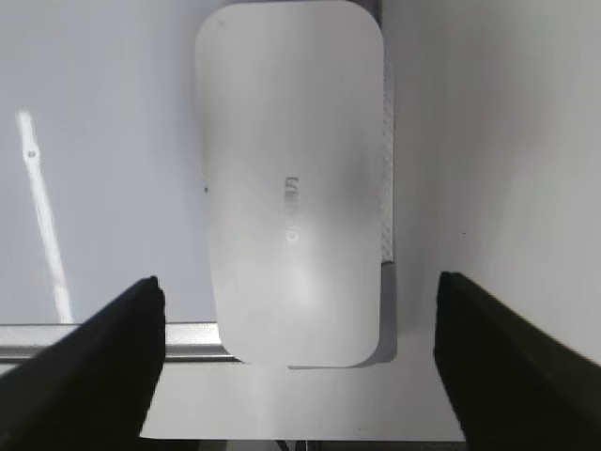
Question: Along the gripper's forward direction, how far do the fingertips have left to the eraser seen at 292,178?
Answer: 5.5 cm

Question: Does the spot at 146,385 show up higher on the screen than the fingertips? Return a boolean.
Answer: false

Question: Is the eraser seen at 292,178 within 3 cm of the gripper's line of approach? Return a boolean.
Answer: true

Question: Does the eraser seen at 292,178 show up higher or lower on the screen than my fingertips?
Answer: higher

